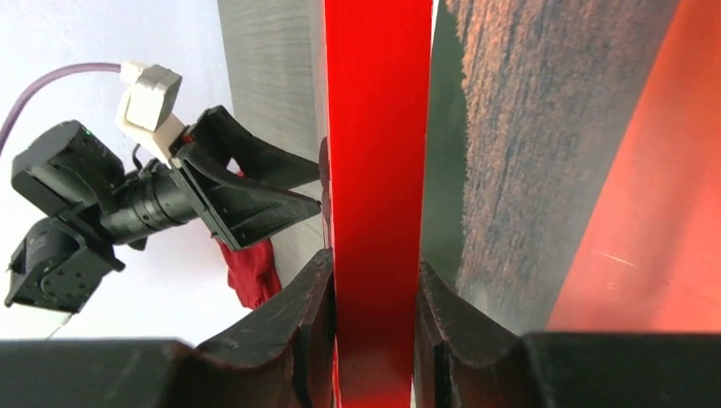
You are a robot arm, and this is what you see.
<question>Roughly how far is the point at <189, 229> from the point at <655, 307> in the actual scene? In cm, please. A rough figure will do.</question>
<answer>83</answer>
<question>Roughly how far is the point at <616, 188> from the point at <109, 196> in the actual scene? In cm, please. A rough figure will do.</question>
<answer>39</answer>
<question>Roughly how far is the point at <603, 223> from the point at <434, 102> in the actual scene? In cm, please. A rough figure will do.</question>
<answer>13</answer>
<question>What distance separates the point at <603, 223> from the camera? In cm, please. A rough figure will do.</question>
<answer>20</answer>
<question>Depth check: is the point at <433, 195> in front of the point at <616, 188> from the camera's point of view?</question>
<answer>no</answer>
